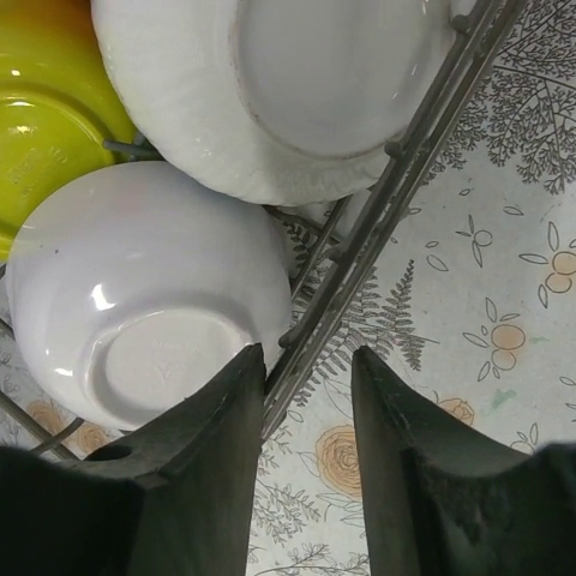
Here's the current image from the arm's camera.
(1) how much left or right till im lined up with the white bowl @ (x=148, y=279)
(Unit: centimeters) Leave out the unit. Count left as positive.
Solution: 5.0
(2) How far must the jaws travel forward to reach the level of the white bowl @ (x=148, y=279) in centimeters? Leave out the unit.
Solution: 2.6
